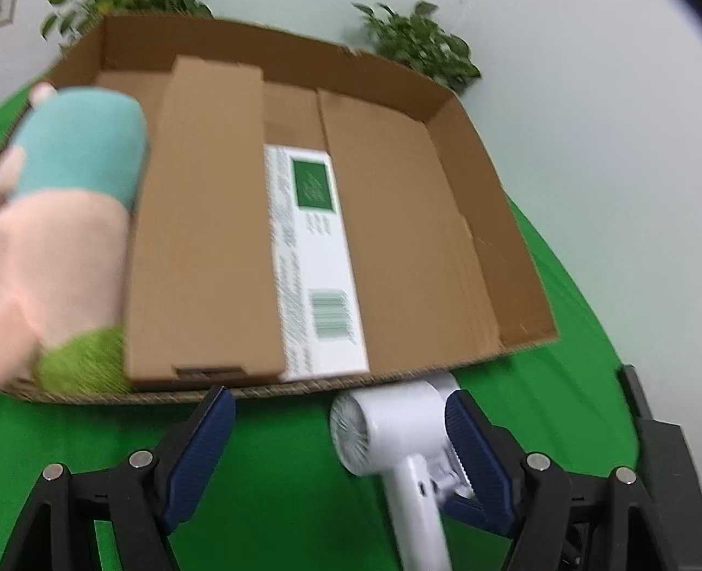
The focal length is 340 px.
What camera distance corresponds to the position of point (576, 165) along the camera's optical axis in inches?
23.94

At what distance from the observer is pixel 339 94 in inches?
14.78

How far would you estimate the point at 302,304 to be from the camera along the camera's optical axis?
7.99 inches

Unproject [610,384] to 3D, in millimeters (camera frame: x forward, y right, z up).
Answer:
(415, 435, -160)

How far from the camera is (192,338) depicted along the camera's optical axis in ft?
0.460

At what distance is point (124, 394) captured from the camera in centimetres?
11.9

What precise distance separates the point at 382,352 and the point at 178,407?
15.5 centimetres

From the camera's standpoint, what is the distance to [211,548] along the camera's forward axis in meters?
0.131

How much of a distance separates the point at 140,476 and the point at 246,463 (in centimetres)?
13.3

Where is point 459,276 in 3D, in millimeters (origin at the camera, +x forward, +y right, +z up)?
(335, 112, 9)

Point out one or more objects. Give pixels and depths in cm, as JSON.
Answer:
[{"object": "plush toy", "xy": [60, 229], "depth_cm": 10.7}, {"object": "white-labelled box", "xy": [315, 272], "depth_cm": 21.5}, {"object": "brown carton", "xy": [212, 229], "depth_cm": 16.9}]

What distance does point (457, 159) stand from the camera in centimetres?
39.2

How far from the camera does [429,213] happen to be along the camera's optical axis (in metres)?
0.354

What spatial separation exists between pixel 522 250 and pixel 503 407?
6.37 inches

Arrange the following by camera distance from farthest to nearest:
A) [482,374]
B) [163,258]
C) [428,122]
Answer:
[428,122] → [482,374] → [163,258]

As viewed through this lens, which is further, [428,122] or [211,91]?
[428,122]

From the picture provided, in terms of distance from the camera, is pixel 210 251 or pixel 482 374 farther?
pixel 482 374

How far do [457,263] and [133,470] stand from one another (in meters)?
0.336
